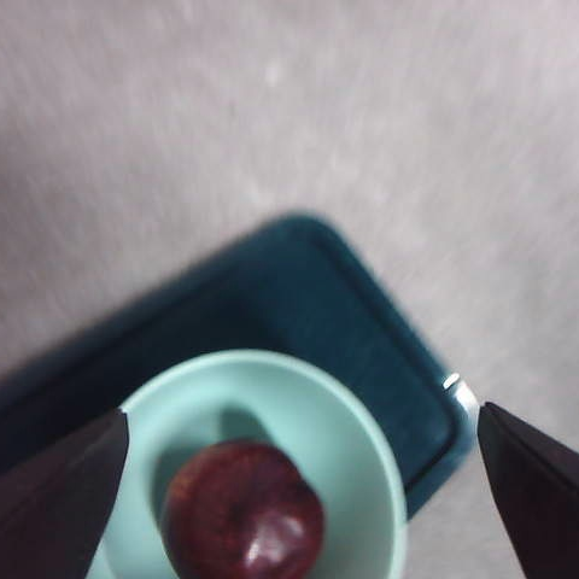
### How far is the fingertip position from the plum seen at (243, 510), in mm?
Close to 94mm.

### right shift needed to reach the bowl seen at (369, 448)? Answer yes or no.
yes

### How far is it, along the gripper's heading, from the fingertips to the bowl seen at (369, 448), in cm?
Approximately 8.9cm.

